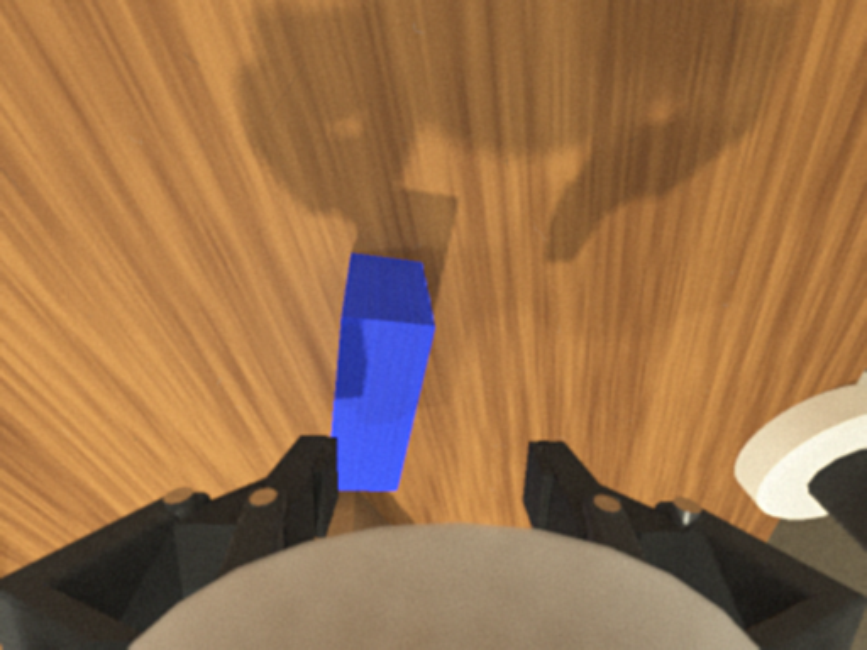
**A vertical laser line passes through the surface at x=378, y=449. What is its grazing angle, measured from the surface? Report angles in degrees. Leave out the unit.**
90

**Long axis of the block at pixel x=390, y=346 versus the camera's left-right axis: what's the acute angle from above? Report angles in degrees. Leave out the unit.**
79

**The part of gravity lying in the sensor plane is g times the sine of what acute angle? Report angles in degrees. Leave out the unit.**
34

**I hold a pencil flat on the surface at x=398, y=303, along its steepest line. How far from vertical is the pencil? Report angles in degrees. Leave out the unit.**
0

